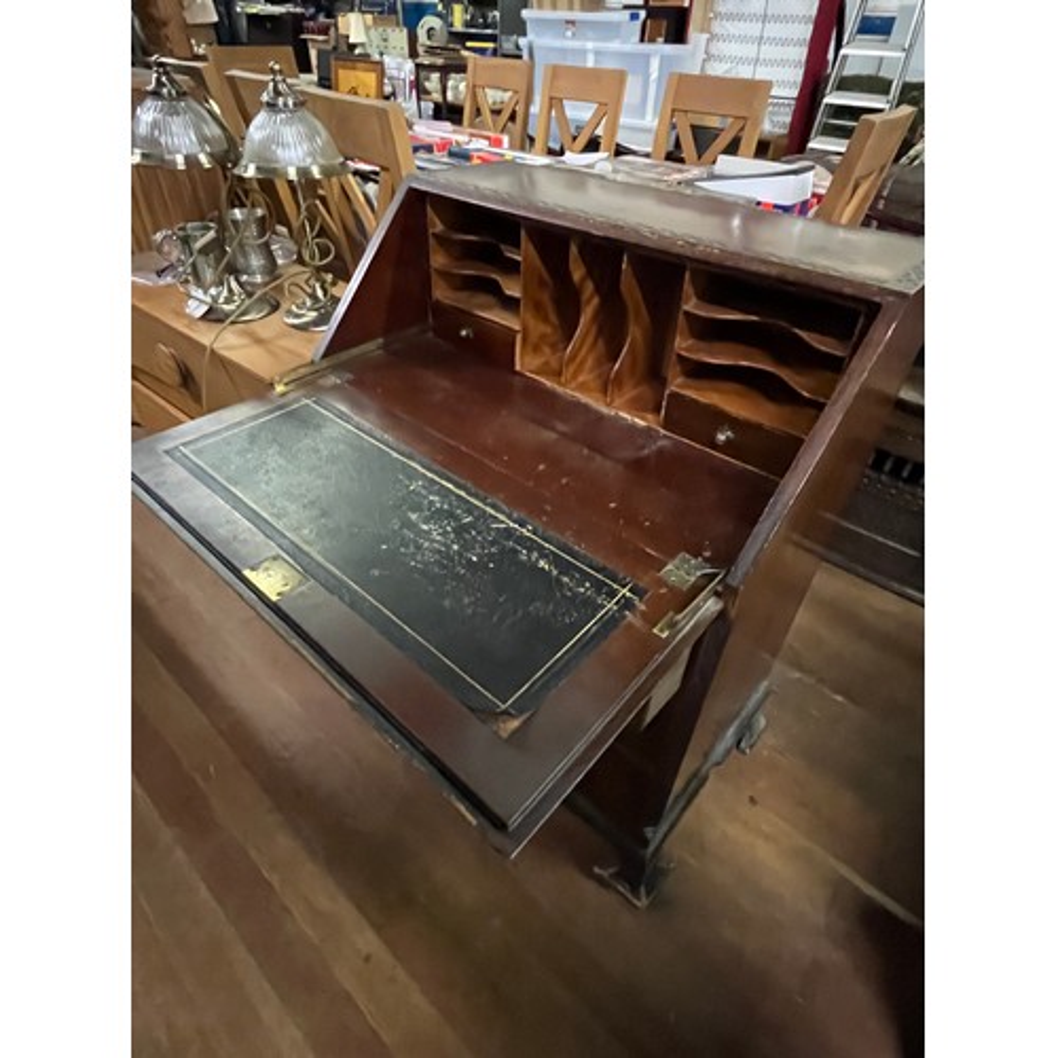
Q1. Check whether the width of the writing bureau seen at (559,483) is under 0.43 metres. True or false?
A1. false

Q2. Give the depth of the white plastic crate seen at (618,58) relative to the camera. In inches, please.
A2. Approximately 123.4 inches.

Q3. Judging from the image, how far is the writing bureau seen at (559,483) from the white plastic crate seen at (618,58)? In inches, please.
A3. 106.7 inches

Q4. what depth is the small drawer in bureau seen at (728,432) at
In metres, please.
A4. 1.111 metres or so.

